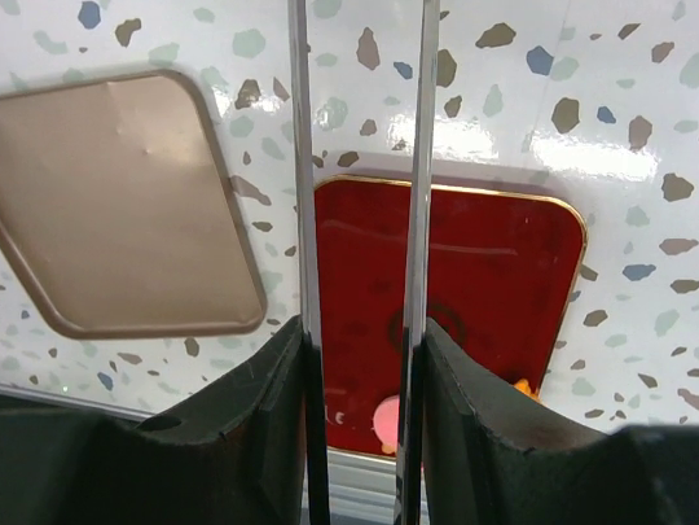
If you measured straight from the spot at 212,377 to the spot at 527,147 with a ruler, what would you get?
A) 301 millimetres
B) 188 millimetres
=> A) 301 millimetres
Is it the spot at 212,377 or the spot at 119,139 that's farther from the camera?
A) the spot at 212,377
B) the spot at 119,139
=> A) the spot at 212,377
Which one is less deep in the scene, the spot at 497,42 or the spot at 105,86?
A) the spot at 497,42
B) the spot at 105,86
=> A) the spot at 497,42
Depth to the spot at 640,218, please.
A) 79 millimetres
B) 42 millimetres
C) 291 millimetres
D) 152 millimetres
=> C) 291 millimetres
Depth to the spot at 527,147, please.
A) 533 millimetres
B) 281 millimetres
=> B) 281 millimetres
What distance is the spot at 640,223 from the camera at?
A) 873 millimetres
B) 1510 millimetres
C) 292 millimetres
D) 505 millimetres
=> C) 292 millimetres
